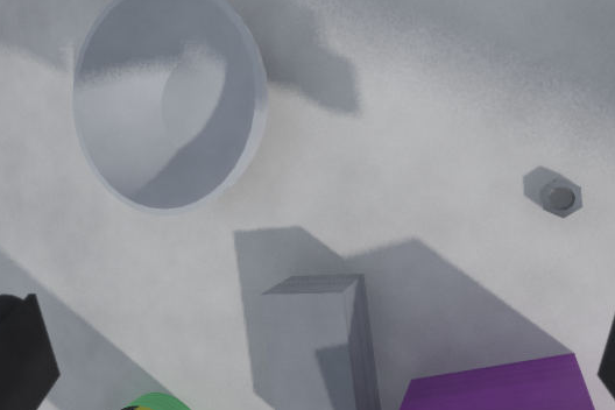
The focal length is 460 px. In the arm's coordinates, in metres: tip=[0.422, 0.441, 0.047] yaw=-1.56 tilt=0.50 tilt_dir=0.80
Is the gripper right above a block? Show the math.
Block: pixel (323, 369)
Where the gripper would land: (419, 237)
Gap right in the image: about -0.033 m
Gap up in the image: about -0.050 m
Image right, in the arm's axes = (cos(yaw), sin(yaw)) = (cos(-1.56), sin(-1.56)) = (0.011, -1.000)
Image up, in the arm's axes = (-sin(yaw), cos(yaw)) = (1.000, 0.011)
Move = gap right * image right + gap up * image up = -0.033 * (0.011, -1.000) + (-0.050) * (1.000, 0.011) = (-0.050, 0.032) m
Target = tip + move = (0.422, 0.441) + (-0.050, 0.032) = (0.372, 0.473) m
Length of the move = sqrt((-0.050)^2 + 0.032^2) = 0.059 m
Lined up (within 0.02 m)? 0.059 >= 0.02, so no
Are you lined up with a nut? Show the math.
Nut: pixel (566, 210)
Where the gripper would land: (419, 237)
Gap right in the image: about 0.054 m
Gap up in the image: about 0.014 m
Image right, in the arm's axes = (cos(yaw), sin(yaw)) = (cos(-1.56), sin(-1.56)) = (0.011, -1.000)
Image up, in the arm's axes = (-sin(yaw), cos(yaw)) = (1.000, 0.011)
Move = gap right * image right + gap up * image up = 0.054 * (0.011, -1.000) + 0.014 * (1.000, 0.011) = (0.015, -0.054) m
Target = tip + move = (0.422, 0.441) + (0.015, -0.054) = (0.437, 0.387) m
Length of the move = sqrt(0.015^2 + (-0.054)^2) = 0.056 m
Lined up (within 0.02 m)? 0.056 >= 0.02, so no
